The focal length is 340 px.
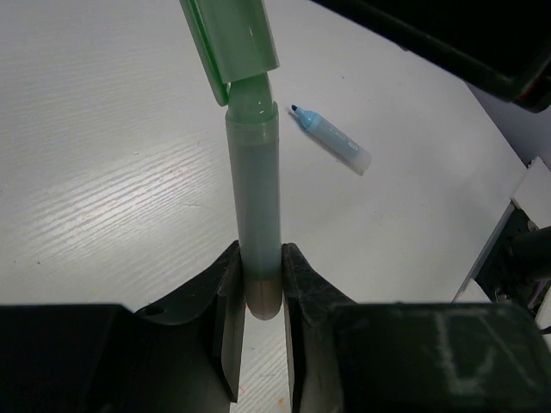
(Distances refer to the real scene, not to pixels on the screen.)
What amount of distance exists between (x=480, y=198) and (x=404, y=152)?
0.492ft

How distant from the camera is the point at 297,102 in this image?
35.9 cm

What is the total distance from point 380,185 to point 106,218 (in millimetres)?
277

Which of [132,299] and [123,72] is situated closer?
[132,299]

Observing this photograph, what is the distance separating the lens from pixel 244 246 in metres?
0.111

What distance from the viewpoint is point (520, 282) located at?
1.408 feet

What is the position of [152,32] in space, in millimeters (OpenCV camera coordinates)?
(-113, -161, 300)

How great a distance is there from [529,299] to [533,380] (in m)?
0.505

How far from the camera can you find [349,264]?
0.312 metres

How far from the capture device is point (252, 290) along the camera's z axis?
4.39 inches

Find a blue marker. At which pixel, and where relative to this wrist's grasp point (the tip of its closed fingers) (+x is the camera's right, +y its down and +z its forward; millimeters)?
(331, 142), offset (62, -88, 202)

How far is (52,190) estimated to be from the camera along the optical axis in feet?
0.710

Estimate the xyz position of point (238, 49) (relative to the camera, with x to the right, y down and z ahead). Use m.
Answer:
(-0.010, -0.039, 0.080)

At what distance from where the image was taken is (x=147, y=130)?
0.264m

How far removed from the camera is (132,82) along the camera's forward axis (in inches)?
10.73

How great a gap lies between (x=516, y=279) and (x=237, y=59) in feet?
1.594

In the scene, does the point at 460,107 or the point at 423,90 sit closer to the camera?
the point at 423,90

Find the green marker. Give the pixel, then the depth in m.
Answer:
(254, 172), 0.096 m

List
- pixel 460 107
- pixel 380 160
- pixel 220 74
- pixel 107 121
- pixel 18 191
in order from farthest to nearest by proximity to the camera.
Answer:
1. pixel 460 107
2. pixel 380 160
3. pixel 107 121
4. pixel 18 191
5. pixel 220 74
